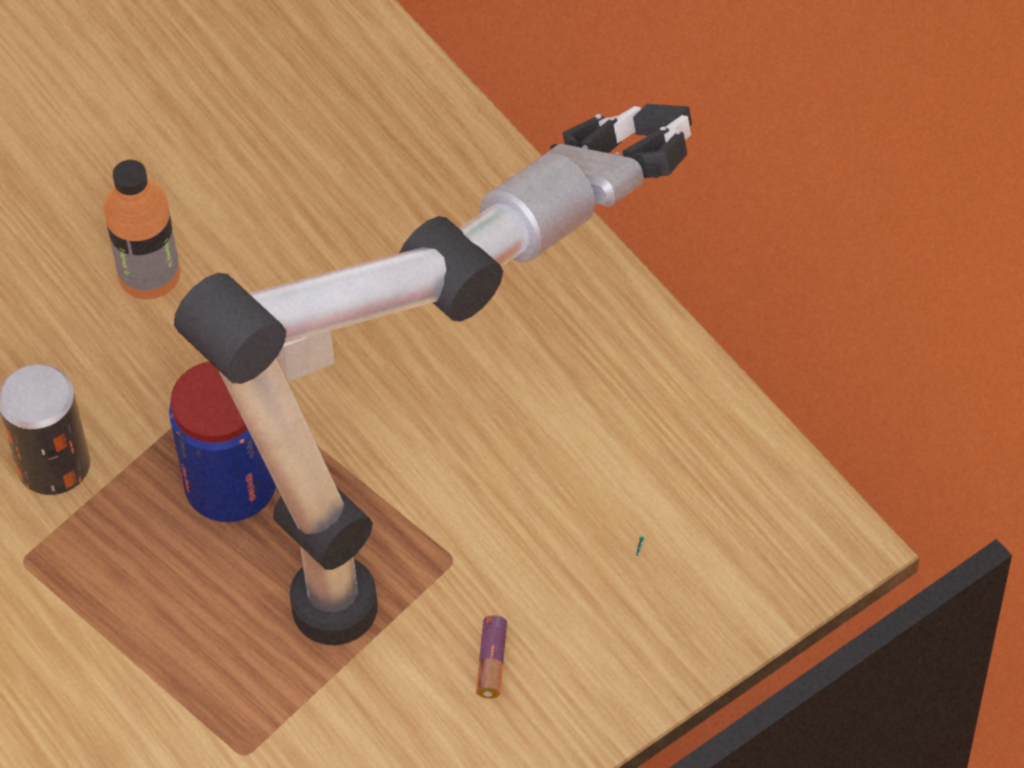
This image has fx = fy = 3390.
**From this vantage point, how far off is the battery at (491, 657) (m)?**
2.89 m.

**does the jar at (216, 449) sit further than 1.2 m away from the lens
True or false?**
True.

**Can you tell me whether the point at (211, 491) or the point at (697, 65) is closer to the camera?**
The point at (211, 491).

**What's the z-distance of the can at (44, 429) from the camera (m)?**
2.91 m.

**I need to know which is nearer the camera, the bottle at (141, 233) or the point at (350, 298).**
The point at (350, 298).

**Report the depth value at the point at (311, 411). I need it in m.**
3.05 m.

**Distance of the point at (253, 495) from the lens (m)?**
2.96 m.

